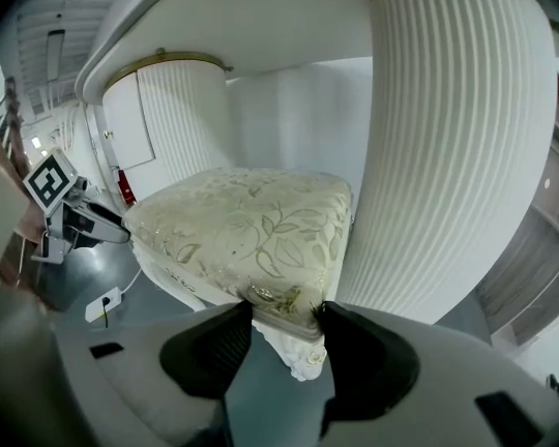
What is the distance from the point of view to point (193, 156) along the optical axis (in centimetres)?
43.5

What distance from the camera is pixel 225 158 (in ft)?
1.66

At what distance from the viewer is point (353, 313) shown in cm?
8.1

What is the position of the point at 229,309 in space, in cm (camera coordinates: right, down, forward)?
(-3.3, 5.6, 9.2)

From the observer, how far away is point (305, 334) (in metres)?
0.10

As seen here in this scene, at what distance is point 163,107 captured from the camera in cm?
32.5

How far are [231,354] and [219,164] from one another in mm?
533

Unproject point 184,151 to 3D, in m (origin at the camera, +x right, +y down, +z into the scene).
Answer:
(-0.292, -0.220, 0.418)

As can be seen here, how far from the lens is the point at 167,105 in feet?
1.07

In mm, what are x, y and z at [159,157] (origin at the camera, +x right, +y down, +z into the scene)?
(-383, -209, 412)

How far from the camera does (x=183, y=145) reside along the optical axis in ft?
1.33

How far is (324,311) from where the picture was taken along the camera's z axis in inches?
3.83

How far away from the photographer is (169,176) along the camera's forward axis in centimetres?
45.4
